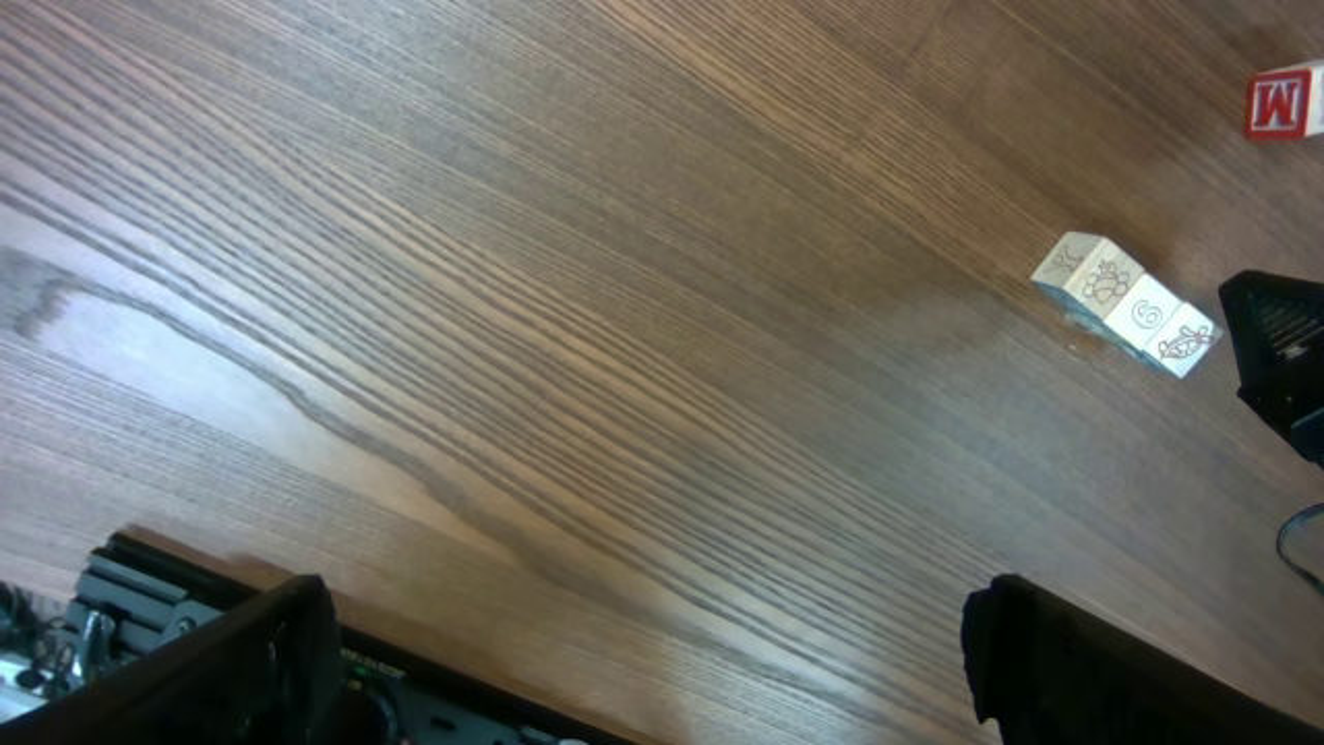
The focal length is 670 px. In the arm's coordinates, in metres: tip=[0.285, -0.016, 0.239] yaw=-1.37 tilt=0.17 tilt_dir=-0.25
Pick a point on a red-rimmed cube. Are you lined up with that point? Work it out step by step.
Red-rimmed cube: pixel (1285, 116)
Where the gripper would land: (622, 293)
Offset right in the picture ≈ 0.313 m
Offset up in the picture ≈ 0.088 m
Picture right, in the arm's axes = (cos(yaw), sin(yaw)) = (cos(-1.37), sin(-1.37)) = (0.199, -0.980)
Picture up, in the arm's axes = (-sin(yaw), cos(yaw)) = (0.980, 0.199)
Move = offset right · picture right + offset up · picture up = 0.313 · (0.199, -0.980) + 0.088 · (0.980, 0.199) = (0.149, -0.289) m
Goal = tip + move = (0.285, -0.016) + (0.149, -0.289) = (0.434, -0.305) m
Distance to move = √(0.149² + (-0.289)²) = 0.325 m
Lined up (within 0.02 m)? 0.325 ≥ 0.02, so no
